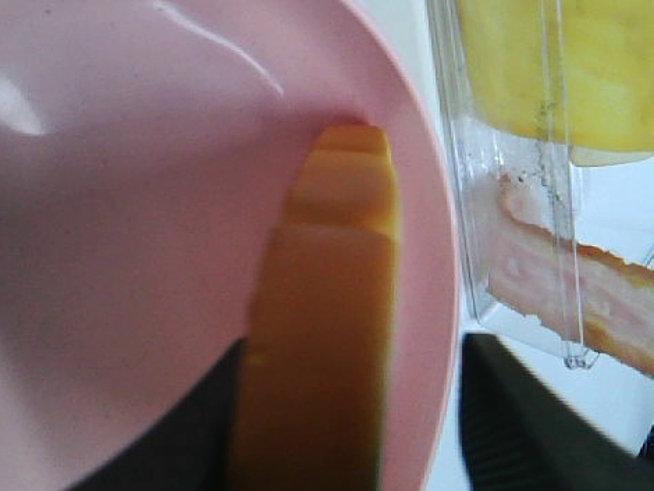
[request] The bacon strip — depth?
[reply] 9.6 inches
[request] If I wanted my jaws lined up with the bacon strip, how far would I slide sideways?
[reply] Right by 3.9 inches
[request] Tell me how the hand must move, in its own frame, to be at the plate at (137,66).
[reply] Left by 2.0 inches; up by 1.8 inches; forward by 2.3 inches
